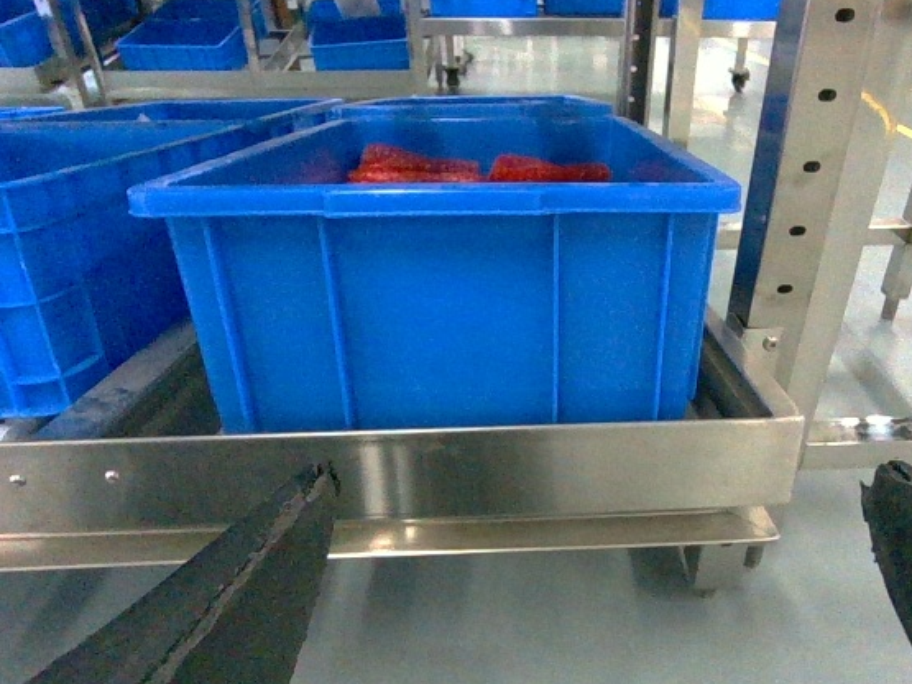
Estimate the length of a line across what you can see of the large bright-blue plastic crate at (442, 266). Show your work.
True size ≈ 31.4 cm
Endpoints: (183, 275), (712, 258)
Apparent size = √((712 - 183)² + (275 - 258)²) = 529 px
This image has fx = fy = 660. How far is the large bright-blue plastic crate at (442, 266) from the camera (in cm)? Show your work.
Distance from the camera = focal length × true size / apparent size = 660 × 31.4 / 529 = 39.2 cm
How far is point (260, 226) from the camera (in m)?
0.372
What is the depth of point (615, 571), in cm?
76.3
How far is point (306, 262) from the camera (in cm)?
38.2
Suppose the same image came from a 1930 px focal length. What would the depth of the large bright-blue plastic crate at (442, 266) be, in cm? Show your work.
Distance from the camera = focal length × true size / apparent size = 1930 × 31.4 / 529 = 114.6 cm
